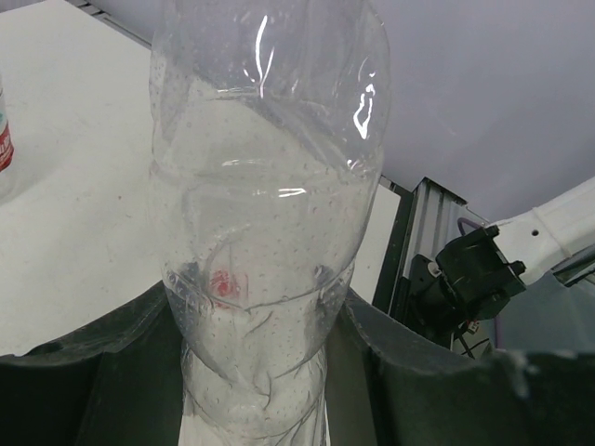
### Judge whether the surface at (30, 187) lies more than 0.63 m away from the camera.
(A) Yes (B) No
B

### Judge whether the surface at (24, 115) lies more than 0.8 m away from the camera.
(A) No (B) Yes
A

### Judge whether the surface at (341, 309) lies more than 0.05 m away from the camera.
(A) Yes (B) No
A

